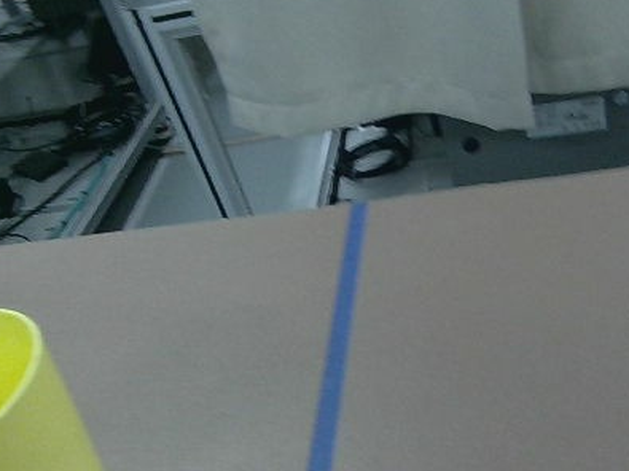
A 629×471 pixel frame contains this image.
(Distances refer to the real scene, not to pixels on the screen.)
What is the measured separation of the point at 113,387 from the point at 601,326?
24.6 centimetres

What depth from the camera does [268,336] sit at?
0.398 m

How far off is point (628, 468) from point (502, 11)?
0.373 m

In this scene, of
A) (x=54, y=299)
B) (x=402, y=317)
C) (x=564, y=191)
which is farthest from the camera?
(x=54, y=299)

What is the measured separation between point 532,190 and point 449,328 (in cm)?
12.8

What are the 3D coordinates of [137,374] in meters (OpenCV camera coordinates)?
(-0.091, 0.072, 0.400)

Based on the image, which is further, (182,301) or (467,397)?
(182,301)

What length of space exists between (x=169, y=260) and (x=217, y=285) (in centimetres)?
5.3

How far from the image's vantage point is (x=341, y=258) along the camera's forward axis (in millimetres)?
435

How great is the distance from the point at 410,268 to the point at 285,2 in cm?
27.6

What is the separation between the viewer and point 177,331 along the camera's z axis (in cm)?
42.2

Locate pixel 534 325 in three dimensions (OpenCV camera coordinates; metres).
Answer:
(0.106, 0.043, 0.350)

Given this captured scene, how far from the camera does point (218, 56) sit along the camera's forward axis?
2.068ft

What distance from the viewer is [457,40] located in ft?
1.871

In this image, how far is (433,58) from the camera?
588 millimetres

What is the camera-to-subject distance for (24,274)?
20.36 inches

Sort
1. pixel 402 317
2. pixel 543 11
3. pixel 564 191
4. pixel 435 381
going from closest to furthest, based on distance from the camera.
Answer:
pixel 435 381
pixel 402 317
pixel 564 191
pixel 543 11

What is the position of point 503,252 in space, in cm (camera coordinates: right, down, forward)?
(10.4, 0.9, 40.0)

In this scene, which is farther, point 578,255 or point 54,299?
point 54,299

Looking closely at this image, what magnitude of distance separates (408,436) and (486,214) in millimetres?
163

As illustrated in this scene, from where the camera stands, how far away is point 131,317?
44.5cm

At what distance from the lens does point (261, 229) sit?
0.486 metres
